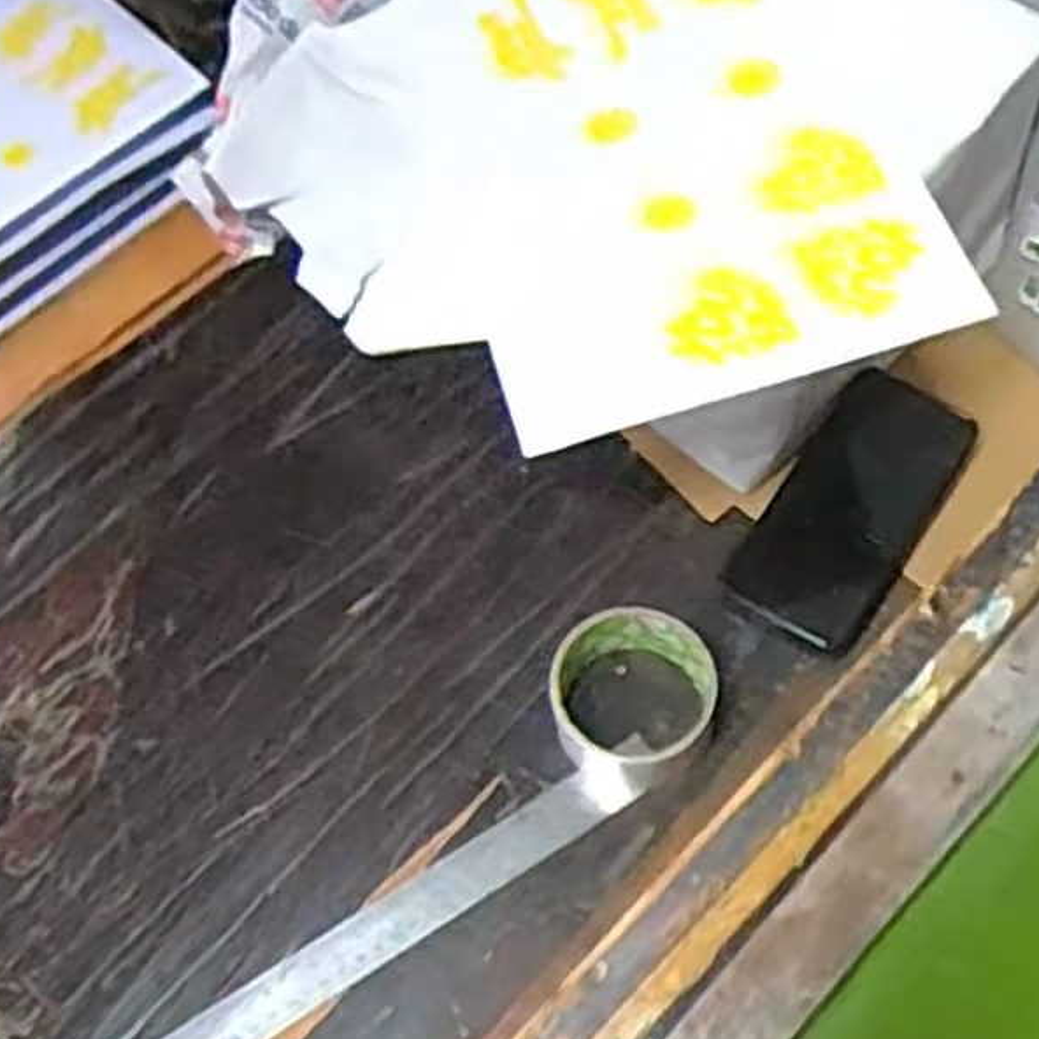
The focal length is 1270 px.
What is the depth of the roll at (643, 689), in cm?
65.1
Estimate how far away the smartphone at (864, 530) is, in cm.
70.2
